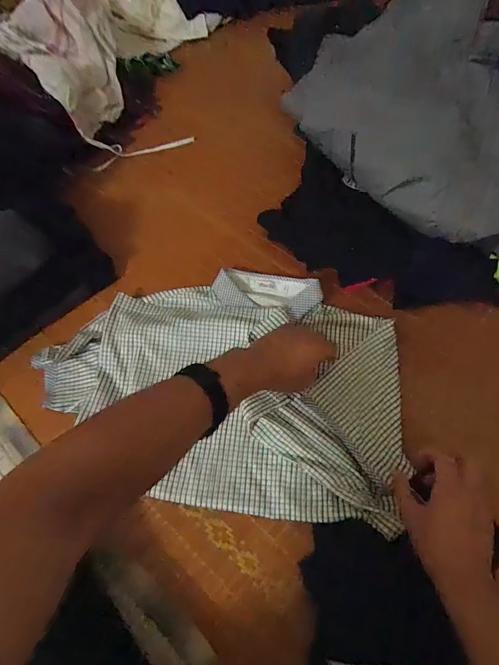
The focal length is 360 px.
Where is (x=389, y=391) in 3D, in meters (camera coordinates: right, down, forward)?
(0.214, 0.089, 0.555)

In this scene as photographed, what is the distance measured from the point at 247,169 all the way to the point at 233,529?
27.38 inches

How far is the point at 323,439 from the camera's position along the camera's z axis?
52.8cm

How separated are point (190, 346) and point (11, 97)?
686mm

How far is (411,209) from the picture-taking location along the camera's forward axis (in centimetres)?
59.5

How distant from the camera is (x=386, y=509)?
472mm

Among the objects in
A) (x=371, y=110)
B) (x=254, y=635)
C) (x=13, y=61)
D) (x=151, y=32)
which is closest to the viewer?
(x=254, y=635)

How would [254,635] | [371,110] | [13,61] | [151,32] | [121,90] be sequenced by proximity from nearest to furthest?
[254,635] → [371,110] → [13,61] → [121,90] → [151,32]

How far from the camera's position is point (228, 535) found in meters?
0.498

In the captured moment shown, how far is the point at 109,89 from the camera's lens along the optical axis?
83.6cm

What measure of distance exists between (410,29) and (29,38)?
766 mm

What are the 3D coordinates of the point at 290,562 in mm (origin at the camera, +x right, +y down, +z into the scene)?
(53, 303, 480)

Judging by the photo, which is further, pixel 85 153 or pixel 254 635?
pixel 85 153

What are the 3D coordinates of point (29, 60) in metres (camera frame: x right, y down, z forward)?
(-0.450, -0.556, 0.746)

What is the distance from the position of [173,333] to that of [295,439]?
0.883 ft

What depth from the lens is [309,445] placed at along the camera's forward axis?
52.7 centimetres

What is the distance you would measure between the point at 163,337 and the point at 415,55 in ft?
1.849

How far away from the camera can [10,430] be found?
583 millimetres

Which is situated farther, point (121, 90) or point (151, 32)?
point (151, 32)

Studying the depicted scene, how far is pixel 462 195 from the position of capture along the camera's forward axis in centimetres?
56.2

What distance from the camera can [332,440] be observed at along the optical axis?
1.721 feet

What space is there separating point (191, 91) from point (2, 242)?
60.6 cm

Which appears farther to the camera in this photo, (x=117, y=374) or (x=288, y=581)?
(x=117, y=374)
